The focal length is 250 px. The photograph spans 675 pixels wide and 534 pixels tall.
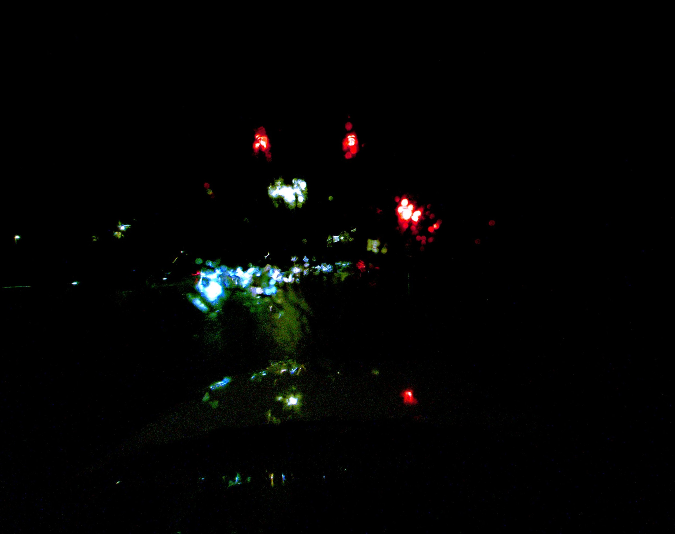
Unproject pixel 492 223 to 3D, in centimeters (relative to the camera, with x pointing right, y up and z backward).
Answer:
(307, 85, -517)

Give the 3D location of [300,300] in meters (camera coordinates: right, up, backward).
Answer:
(-1.88, -1.55, -11.38)

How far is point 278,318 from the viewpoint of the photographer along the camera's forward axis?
7.57 m

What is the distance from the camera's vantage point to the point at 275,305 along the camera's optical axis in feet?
32.5

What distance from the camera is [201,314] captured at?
8.28m

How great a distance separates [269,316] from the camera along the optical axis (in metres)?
7.79

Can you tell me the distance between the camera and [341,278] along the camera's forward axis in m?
70.7

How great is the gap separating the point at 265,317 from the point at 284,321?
2.50ft

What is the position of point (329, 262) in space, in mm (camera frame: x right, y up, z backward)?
(-3516, 713, -70826)

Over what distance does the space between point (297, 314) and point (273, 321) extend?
0.92 metres

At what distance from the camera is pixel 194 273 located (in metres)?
35.7

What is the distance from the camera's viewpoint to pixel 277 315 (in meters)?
8.03

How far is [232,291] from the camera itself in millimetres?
18922

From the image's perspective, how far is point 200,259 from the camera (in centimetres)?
3185
